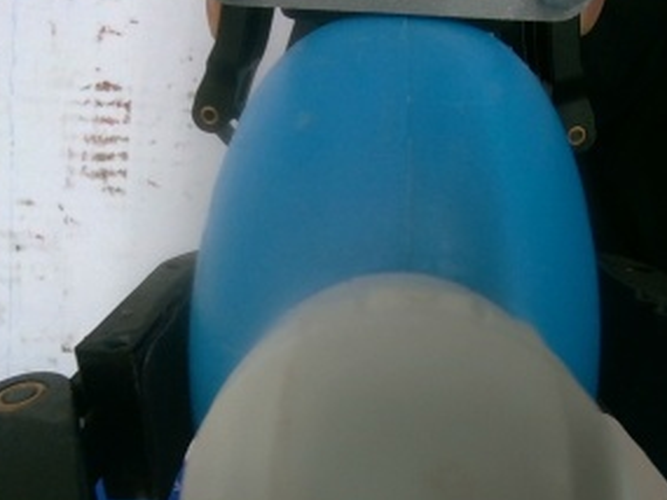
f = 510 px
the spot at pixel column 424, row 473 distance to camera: 2 in
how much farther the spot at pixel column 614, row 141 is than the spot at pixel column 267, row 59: 4 in
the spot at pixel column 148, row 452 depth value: 3 in
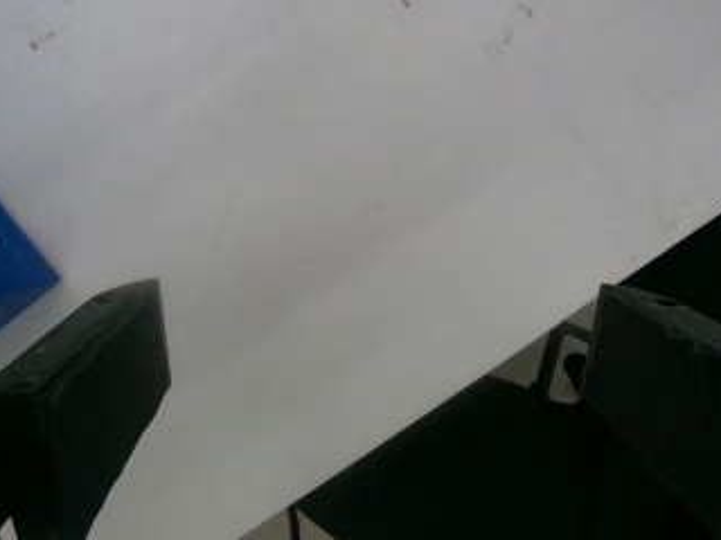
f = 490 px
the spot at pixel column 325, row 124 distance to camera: 8 in
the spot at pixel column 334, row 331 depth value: 8 in
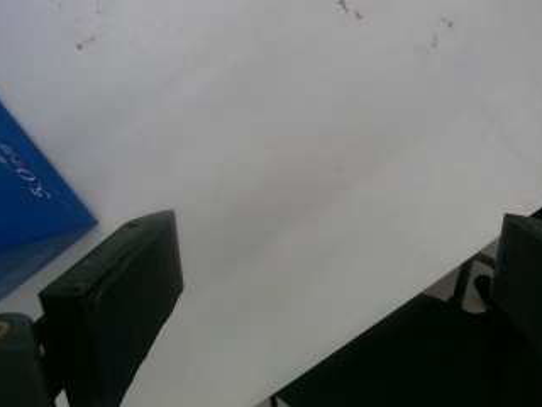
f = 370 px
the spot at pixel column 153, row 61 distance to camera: 8 in
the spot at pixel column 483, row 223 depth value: 8 in
